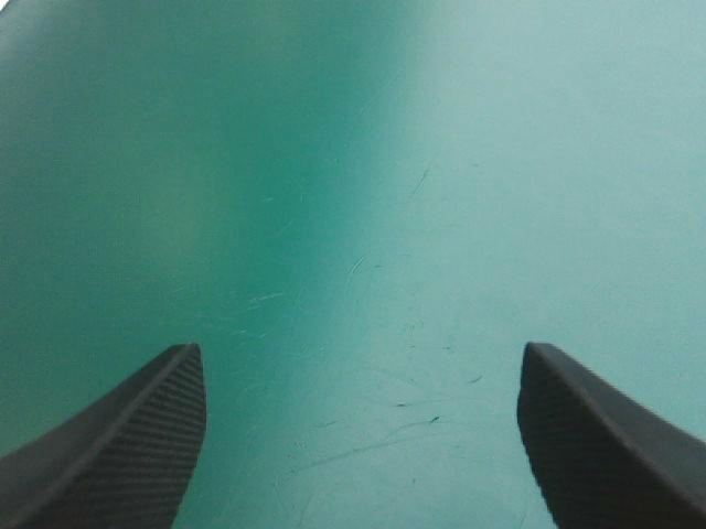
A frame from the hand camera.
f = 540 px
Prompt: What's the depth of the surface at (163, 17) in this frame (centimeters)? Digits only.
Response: 49.7

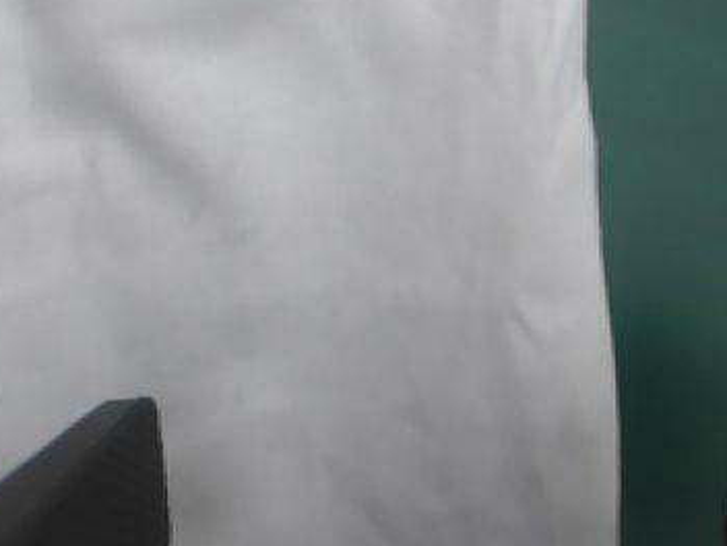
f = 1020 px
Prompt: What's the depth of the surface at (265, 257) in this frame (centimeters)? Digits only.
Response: 15.4

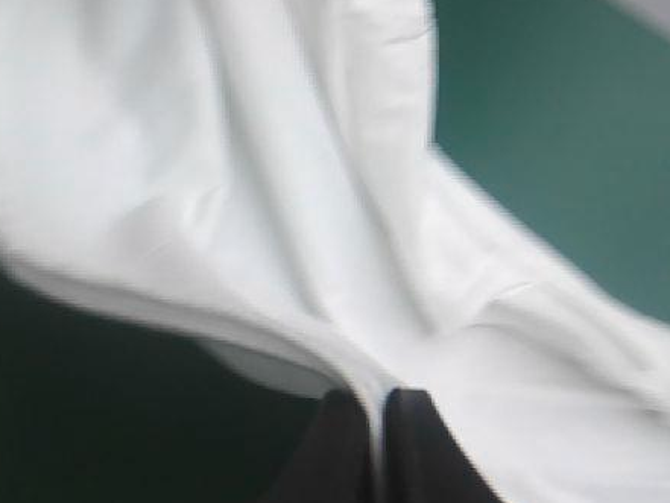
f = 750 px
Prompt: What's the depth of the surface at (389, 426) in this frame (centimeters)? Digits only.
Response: 10.6

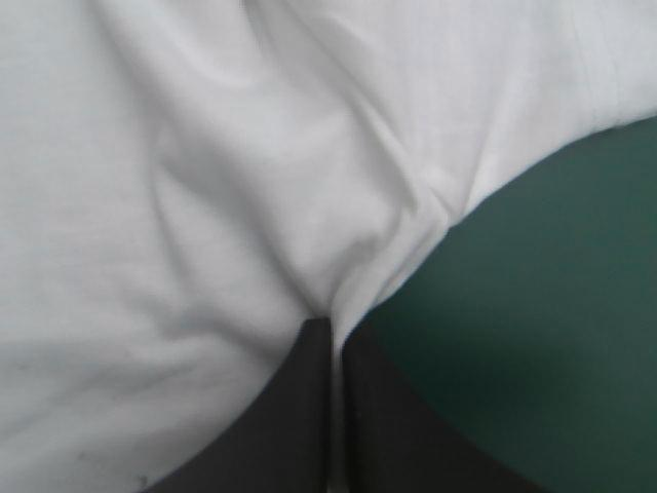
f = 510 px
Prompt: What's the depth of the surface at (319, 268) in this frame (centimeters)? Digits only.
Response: 12.5

